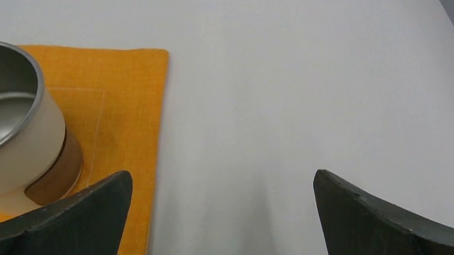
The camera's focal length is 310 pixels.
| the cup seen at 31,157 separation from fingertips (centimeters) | 9.8 |
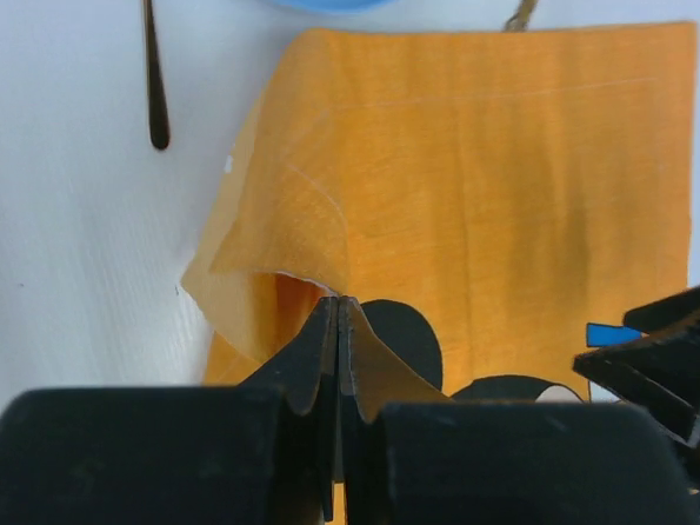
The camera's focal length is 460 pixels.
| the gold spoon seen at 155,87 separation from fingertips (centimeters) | 20.2 |
